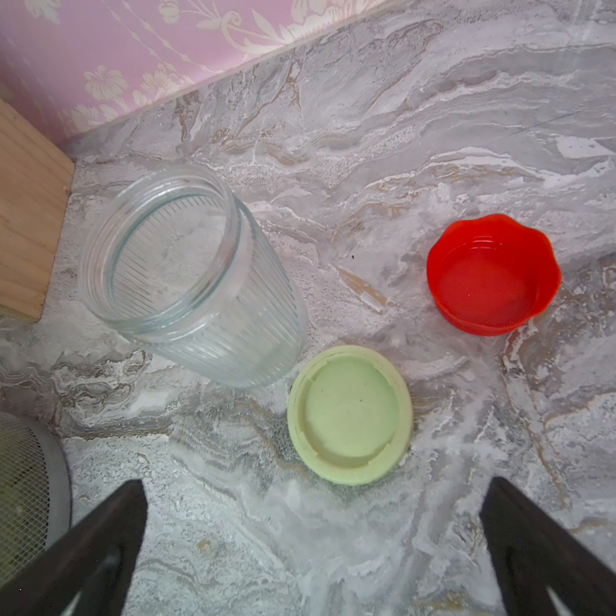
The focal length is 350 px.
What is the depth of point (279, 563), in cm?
20.8
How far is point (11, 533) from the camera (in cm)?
21.6
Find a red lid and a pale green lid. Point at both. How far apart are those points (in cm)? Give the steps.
Red lid: at (492, 268), depth ≈ 23.5 cm
Pale green lid: at (348, 399), depth ≈ 22.7 cm
Gap in the image plane ≈ 12.8 cm
Depth gap = 23.5 − 22.7 = 0.8 cm
Straight-line distance = √(gap in the image plane² + depth gap²) = √(12.8² + 0.8²) = 12.8 cm
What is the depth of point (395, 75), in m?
0.338
